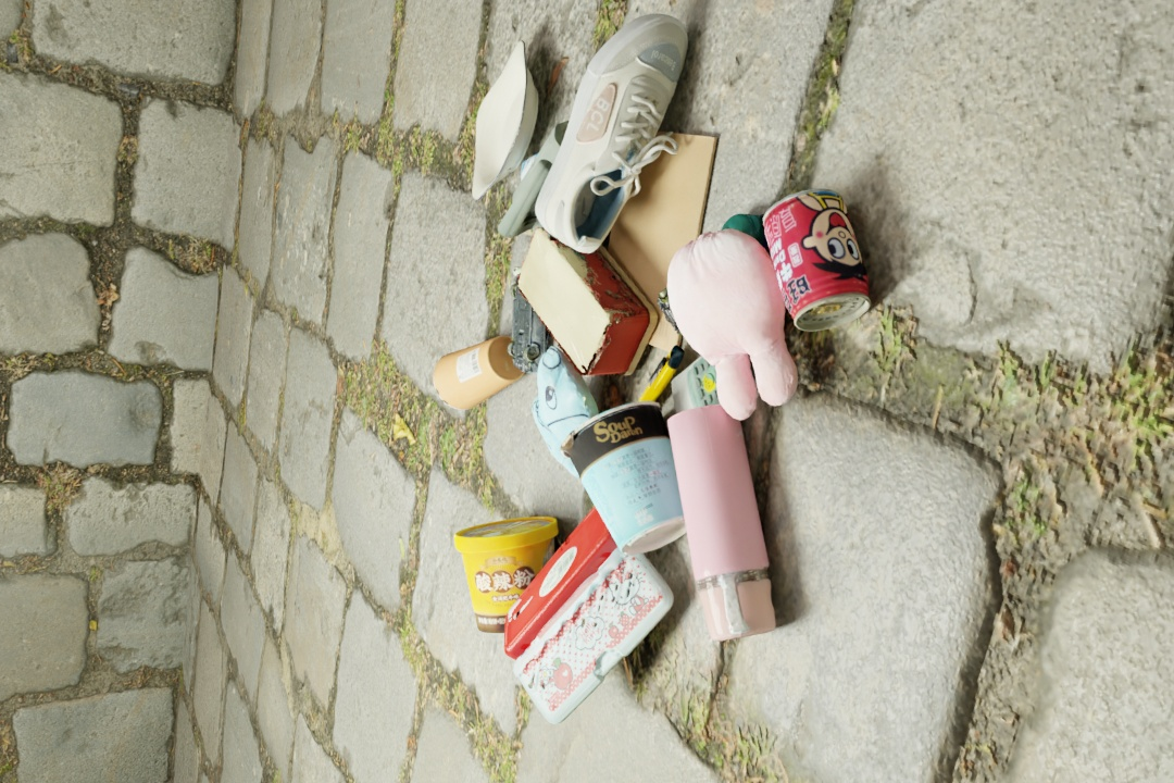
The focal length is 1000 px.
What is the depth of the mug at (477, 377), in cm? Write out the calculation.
Endpoints: (435, 389), (513, 361)
Real span ≈ 10.5 cm
Apparent span = sqrt((513 - 435)^2 + (389 - 361)^2) = 83 px
Depth = focal length * real span / apparent span = 1000 * 10.5 / 83 = 126.5 cm
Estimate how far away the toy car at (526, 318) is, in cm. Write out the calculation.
Endpoints: (518, 274), (514, 364)
Real span ≈ 10.8 cm
Apparent span = sqrt((518 - 514)^2 + (364 - 274)^2) = 90 px
Depth = focal length * real span / apparent span = 1000 * 10.8 / 90 = 120.0 cm
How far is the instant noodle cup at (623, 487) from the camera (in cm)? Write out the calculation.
Endpoints: (606, 410), (664, 546)
Real span ≈ 14.2 cm
Apparent span = sqrt((664 - 606)^2 + (546 - 410)^2) = 148 px
Depth = focal length * real span / apparent span = 1000 * 14.2 / 148 = 95.9 cm
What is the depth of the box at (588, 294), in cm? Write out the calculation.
Endpoints: (533, 236), (636, 362)
Real span ≈ 17.0 cm
Apparent span = sqrt((636 - 533)^2 + (362 - 236)^2) = 163 px
Depth = focal length * real span / apparent span = 1000 * 17.0 / 163 = 104.3 cm
